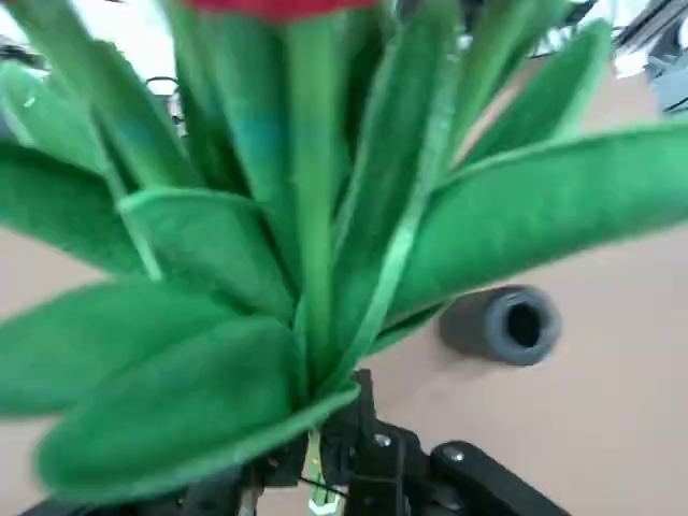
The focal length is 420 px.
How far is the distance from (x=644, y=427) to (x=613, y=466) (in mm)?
81

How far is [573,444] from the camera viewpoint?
643 millimetres

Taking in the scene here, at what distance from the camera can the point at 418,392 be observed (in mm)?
637

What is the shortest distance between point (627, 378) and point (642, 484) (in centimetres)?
15.9

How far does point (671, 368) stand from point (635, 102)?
18.41 inches

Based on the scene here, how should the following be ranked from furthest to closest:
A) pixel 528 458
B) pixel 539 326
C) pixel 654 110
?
pixel 654 110 > pixel 528 458 > pixel 539 326

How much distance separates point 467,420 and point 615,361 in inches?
10.41

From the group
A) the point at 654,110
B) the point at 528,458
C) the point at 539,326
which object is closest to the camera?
the point at 539,326

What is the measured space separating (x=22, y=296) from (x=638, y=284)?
38.40 inches

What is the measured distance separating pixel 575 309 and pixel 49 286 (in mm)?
824

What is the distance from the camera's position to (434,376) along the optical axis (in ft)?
2.110

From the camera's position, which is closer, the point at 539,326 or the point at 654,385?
the point at 539,326

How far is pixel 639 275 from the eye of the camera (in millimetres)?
691

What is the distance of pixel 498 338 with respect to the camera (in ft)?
1.535

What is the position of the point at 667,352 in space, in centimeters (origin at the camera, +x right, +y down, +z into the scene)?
(52.3, 14.7, 67.4)

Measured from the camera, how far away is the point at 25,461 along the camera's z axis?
0.583 meters

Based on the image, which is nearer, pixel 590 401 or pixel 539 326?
pixel 539 326

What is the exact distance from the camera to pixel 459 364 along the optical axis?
64.8 centimetres

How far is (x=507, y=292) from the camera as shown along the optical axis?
0.477 meters

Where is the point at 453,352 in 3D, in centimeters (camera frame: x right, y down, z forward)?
(16.5, 14.0, 64.9)

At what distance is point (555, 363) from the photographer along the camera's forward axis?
660mm

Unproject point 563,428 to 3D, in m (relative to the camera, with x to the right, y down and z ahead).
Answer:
(0.339, 0.260, 0.645)
